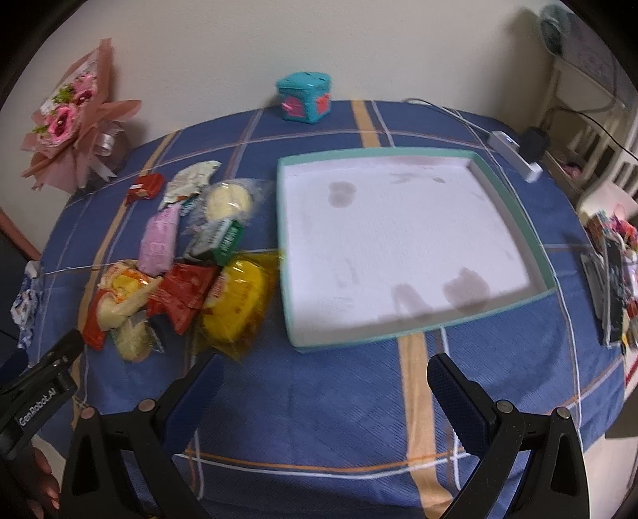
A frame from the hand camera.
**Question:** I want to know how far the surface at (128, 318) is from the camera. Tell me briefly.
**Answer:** It's roughly 20.7 cm from the lens.

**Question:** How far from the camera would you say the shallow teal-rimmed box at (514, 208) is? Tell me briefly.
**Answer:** It's about 23.7 cm away.

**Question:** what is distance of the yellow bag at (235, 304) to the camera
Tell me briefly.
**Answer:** About 18.9 cm from the camera.

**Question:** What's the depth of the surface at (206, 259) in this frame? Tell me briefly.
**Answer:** 21.1 cm or so.

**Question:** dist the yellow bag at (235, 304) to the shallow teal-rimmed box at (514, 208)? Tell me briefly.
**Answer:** Just about 34.3 cm.

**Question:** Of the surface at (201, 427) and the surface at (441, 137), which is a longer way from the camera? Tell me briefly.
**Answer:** The surface at (441, 137) is further away.

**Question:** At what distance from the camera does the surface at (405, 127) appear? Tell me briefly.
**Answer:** The camera is 35.6 cm from the surface at (405, 127).

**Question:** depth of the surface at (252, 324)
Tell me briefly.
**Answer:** The camera is 20.1 cm from the surface at (252, 324).

